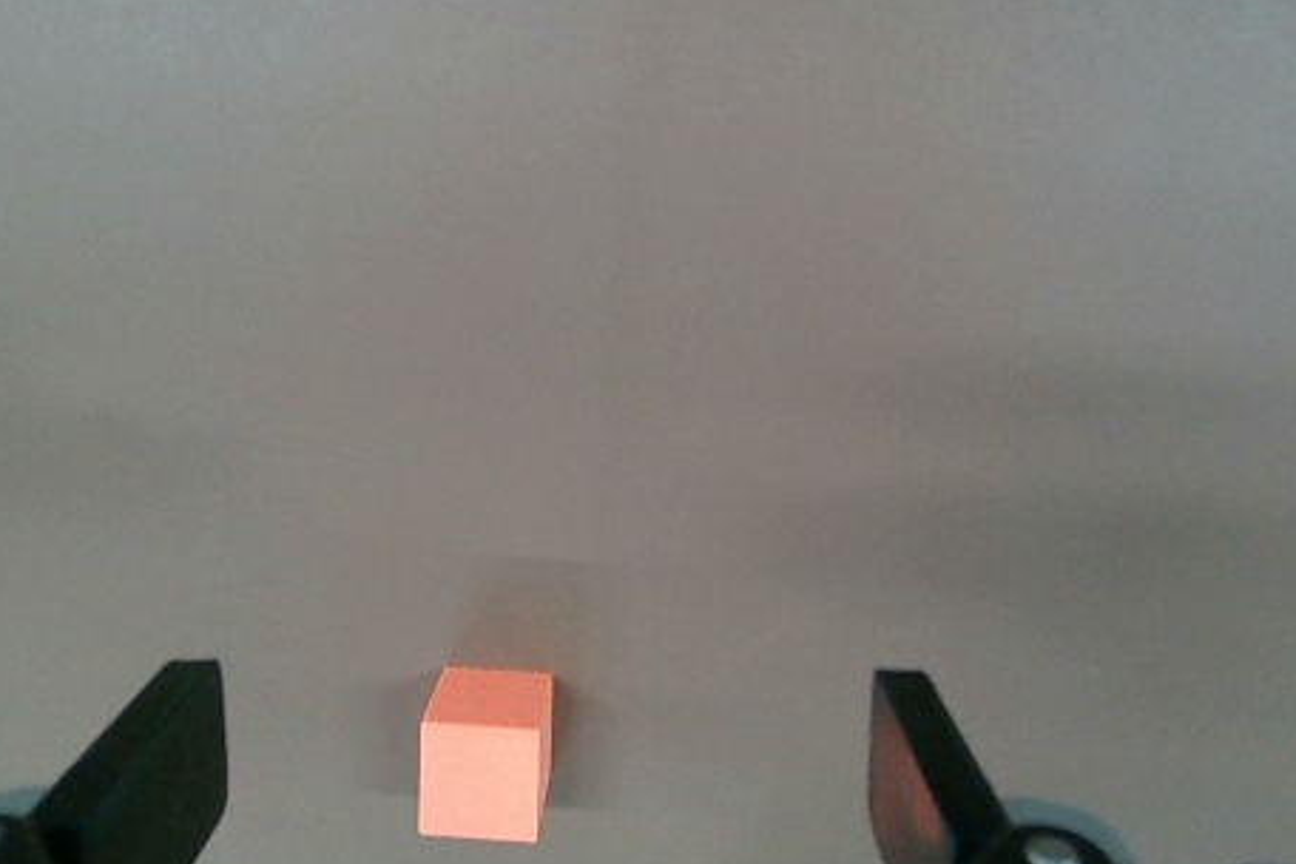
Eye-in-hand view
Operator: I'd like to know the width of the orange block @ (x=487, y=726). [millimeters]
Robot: 66 millimeters
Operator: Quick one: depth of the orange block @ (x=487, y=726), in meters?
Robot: 0.547 meters
